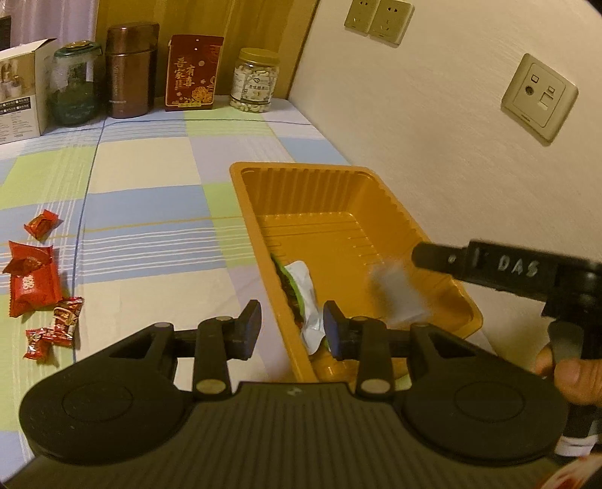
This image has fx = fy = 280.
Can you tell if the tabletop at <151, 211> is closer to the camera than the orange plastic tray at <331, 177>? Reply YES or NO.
YES
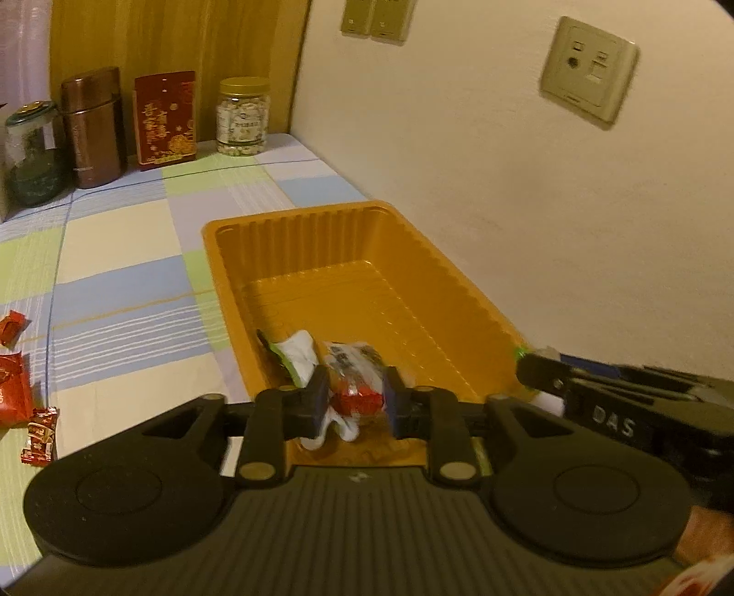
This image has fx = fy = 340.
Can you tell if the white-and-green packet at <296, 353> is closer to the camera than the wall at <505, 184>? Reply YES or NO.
YES
